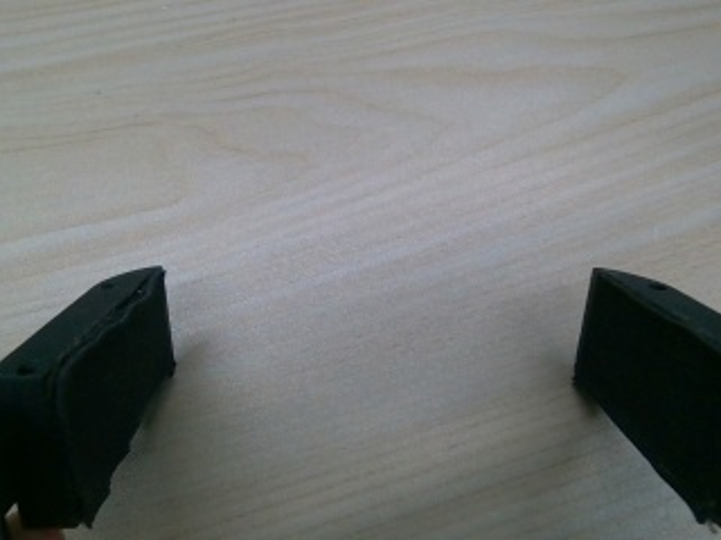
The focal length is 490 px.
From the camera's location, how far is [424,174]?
0.411 feet

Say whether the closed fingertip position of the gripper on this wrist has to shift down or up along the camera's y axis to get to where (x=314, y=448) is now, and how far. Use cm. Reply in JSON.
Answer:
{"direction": "down", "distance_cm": 2.7}

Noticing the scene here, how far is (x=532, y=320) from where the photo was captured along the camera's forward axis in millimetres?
108

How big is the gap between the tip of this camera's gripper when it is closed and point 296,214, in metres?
0.03

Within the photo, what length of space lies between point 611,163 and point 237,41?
0.366 feet

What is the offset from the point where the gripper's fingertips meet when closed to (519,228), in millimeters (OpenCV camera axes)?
(35, -17, 5)

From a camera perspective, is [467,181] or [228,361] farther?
[467,181]

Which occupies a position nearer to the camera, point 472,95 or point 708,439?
point 708,439

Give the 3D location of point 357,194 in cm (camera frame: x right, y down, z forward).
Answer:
(-0.1, -1.9, 12.2)

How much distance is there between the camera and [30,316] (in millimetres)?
103

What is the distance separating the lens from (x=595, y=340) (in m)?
0.09

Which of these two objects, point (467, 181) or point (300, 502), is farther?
point (467, 181)

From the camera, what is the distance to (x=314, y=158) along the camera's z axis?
0.414 ft

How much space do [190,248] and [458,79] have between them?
8.9 centimetres

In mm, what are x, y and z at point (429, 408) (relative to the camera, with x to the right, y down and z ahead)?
(14, 28, 98)

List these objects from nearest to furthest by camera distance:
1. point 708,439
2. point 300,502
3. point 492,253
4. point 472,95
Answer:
point 708,439 < point 300,502 < point 492,253 < point 472,95

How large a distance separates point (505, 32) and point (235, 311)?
0.388 feet

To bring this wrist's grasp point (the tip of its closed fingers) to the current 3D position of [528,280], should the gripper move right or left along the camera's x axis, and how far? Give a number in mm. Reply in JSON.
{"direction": "right", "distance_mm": 35}

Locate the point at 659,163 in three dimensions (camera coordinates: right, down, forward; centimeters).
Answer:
(7.7, -2.8, 13.0)

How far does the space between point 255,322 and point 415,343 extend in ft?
0.11

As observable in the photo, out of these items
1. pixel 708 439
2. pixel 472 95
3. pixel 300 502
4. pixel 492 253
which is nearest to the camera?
pixel 708 439

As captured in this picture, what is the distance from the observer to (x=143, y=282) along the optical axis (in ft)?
0.27

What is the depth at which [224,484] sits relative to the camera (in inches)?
3.53

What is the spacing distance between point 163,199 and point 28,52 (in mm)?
74

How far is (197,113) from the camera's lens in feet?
0.43

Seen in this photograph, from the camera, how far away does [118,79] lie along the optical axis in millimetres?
137

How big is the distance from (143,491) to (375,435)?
4.5 centimetres
